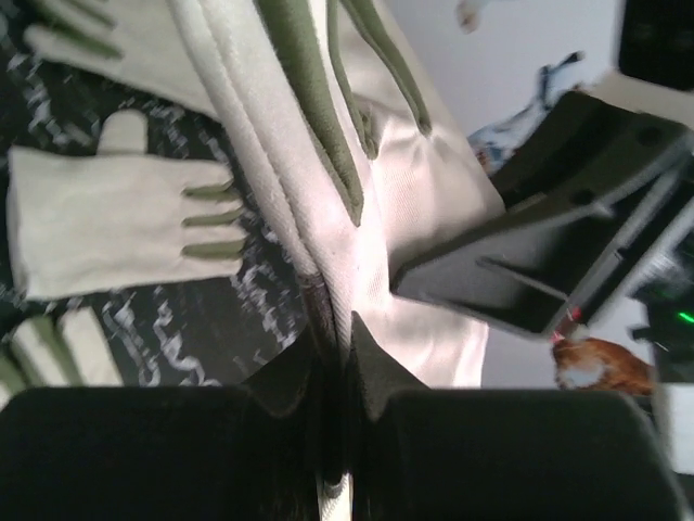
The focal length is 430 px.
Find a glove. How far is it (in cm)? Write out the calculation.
Pixel: (124, 217)
Endpoints: (110, 117), (133, 286)
Span in the image = √((133 − 110)² + (286 − 117)²) = 171 px
Real span ≈ 17.6 cm
Distance from the camera = focal length × real span ÷ span in the image = 430 × 17.6 ÷ 171 = 44.3 cm
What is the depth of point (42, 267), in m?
0.355
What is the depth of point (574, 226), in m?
0.178
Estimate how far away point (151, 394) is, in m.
0.034
